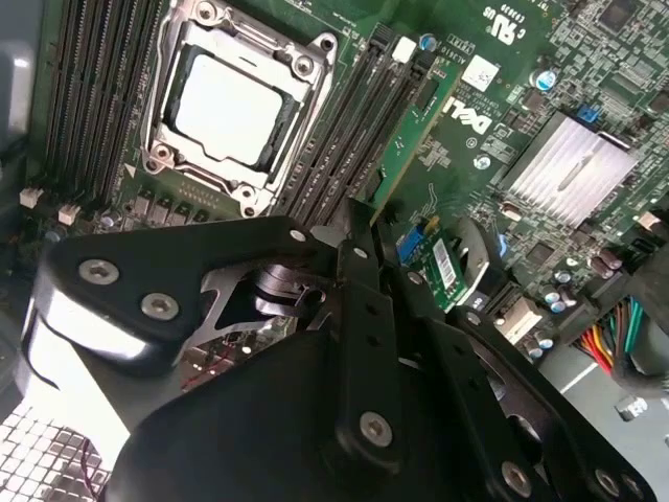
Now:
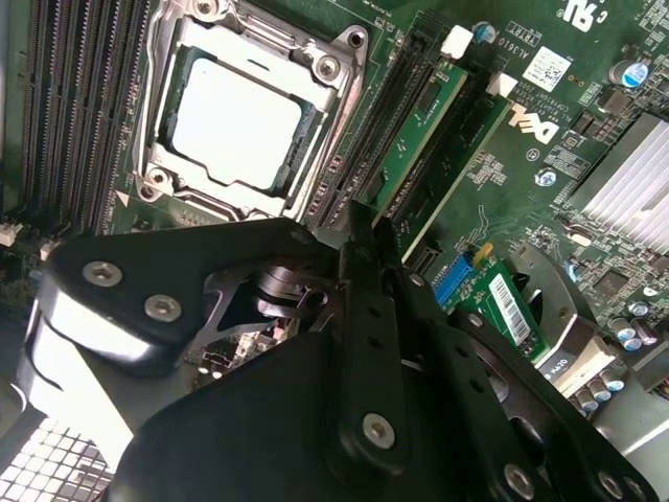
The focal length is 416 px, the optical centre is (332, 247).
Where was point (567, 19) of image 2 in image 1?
[494, 34]
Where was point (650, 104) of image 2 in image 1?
[562, 104]
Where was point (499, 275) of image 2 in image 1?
[440, 239]
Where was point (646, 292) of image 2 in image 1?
[569, 262]
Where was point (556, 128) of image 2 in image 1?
[489, 121]
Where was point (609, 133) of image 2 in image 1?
[532, 126]
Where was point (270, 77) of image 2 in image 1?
[257, 72]
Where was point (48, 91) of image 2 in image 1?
[71, 77]
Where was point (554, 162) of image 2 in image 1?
[489, 149]
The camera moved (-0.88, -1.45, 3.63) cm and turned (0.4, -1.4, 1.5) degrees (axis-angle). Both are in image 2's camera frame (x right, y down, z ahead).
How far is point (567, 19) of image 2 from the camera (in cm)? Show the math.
Match in image 1: (494, 34)
Lens distortion: small
With the camera's turn undone = (494, 34) rotated by (-0.4, 1.4, -1.5) degrees = (500, 31)
Disparity in x = 500 − 567 = -67 px
Pixels from centre = 500 − 332 = 168 px
Depth = (focal length × move right − pixels from centre × move ahead) ÷ disparity = (416 × (-0.88) − 168 × 3.63) ÷ (-67) = (-366.08 − 609.84) ÷ (-67) = -975.92 ÷ (-67) = 14.6 cm
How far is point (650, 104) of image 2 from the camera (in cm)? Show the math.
Match in image 1: (562, 104)
Lens distortion: small
With the camera's turn undone = (562, 104) rotated by (-0.4, 1.4, -1.5) degrees = (571, 99)
Disparity in x = 571 − 650 = -79 px
Pixels from centre = 571 − 332 = 239 px
Depth = (focal length × move right − pixels from centre × move ahead) ÷ disparity = (416 × (-0.88) − 239 × 3.63) ÷ (-79) = (-366.08 − 867.57) ÷ (-79) = -1233.65 ÷ (-79) = 15.6 cm
